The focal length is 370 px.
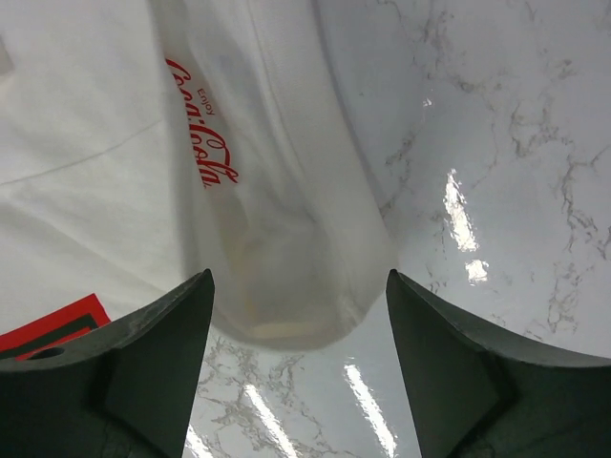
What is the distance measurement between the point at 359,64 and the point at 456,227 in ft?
0.264

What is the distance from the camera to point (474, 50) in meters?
0.137

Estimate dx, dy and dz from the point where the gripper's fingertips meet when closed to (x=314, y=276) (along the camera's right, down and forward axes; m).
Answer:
(0.007, 0.002, 0.032)

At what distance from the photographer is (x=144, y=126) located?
17.3 centimetres

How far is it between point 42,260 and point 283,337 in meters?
0.151

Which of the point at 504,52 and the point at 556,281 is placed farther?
the point at 556,281

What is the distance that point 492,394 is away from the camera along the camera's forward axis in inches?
2.68

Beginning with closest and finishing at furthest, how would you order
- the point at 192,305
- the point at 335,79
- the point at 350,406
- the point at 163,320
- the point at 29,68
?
1. the point at 163,320
2. the point at 192,305
3. the point at 335,79
4. the point at 29,68
5. the point at 350,406

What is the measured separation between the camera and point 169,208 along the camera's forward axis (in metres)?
0.185

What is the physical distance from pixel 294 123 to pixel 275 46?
31 millimetres

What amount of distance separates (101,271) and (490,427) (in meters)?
0.209

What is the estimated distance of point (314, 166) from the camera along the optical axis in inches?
6.37

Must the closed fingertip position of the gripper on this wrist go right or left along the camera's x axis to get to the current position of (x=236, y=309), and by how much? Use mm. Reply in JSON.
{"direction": "left", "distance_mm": 32}

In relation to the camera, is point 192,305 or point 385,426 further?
point 385,426

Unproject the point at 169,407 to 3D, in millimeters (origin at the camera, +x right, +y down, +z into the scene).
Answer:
(-37, 49, 101)

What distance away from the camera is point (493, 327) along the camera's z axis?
0.091 metres

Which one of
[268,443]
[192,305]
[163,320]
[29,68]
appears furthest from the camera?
[268,443]

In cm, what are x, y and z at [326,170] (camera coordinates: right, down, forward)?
(1.0, -2.6, 16.2)

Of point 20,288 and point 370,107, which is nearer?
point 370,107

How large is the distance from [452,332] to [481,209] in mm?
90

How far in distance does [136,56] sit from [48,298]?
0.530ft

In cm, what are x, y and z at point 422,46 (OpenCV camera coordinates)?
(4.5, -6.9, 13.9)

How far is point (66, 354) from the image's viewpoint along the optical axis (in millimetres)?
73

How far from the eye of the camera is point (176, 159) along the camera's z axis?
171mm

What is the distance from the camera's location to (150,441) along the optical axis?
9.0 cm

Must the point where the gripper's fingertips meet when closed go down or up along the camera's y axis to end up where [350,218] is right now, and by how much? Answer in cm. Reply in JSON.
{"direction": "up", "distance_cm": 2.6}

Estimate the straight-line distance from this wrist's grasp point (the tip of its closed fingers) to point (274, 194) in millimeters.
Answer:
45
